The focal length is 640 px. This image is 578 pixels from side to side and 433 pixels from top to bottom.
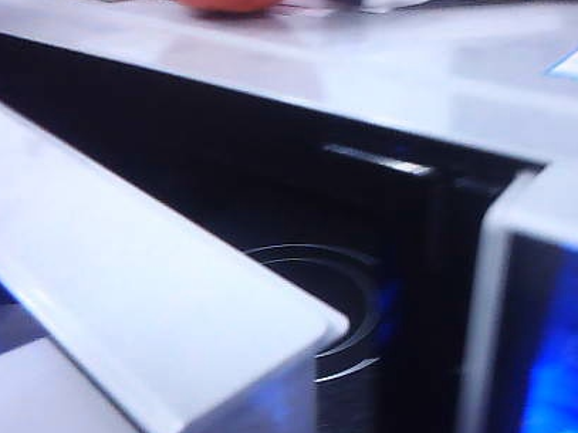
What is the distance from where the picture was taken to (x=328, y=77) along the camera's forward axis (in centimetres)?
21.6

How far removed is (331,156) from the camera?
192mm

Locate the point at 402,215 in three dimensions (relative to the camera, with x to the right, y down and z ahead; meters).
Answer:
(0.033, 0.000, 0.183)

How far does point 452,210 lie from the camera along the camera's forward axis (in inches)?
6.79

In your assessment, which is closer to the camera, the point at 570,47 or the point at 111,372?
the point at 111,372

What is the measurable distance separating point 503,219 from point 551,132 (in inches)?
2.05

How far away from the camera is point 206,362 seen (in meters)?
0.095

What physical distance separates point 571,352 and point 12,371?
105mm

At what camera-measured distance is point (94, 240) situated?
12.5 centimetres

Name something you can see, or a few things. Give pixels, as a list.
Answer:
- turntable (342, 288)

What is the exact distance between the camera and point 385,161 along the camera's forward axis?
18.1cm

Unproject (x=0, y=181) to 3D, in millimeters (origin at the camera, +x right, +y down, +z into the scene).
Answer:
(-61, -7, 147)

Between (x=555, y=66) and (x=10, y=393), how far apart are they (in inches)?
7.84

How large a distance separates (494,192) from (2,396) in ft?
0.391

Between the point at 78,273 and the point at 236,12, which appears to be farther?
the point at 236,12

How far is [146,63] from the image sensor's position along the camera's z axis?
9.02 inches

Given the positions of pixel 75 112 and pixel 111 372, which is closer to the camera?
pixel 111 372

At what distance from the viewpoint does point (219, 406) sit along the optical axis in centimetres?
8.9
